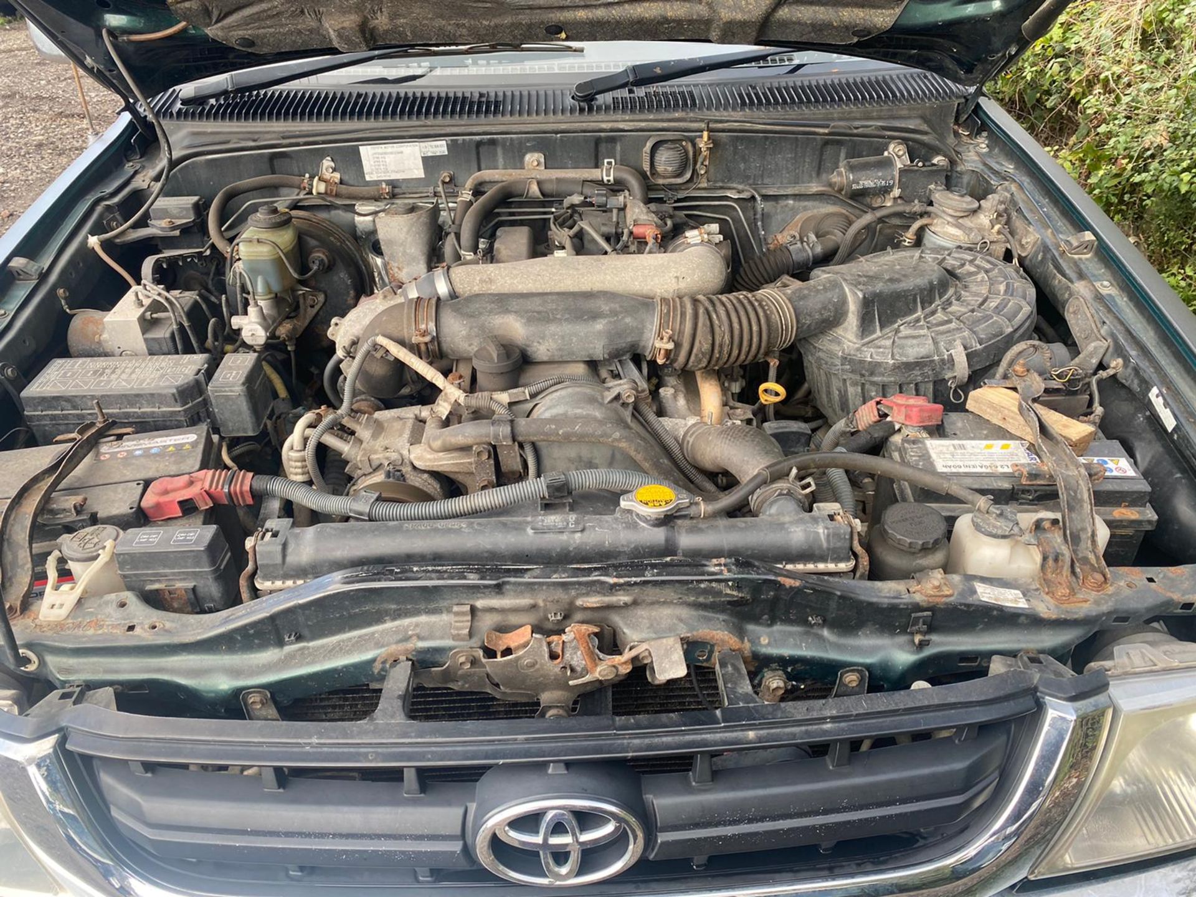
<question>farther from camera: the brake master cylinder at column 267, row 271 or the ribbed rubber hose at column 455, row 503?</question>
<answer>brake master cylinder</answer>
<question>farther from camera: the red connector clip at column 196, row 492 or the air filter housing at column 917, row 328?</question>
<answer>air filter housing</answer>
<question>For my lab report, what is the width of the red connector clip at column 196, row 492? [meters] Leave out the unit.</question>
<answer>0.038</answer>
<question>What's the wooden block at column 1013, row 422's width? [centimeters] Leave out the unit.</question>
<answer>4.2</answer>
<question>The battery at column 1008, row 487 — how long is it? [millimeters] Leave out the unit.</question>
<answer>290</answer>
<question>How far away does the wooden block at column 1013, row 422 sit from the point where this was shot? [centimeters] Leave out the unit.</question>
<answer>120.4</answer>
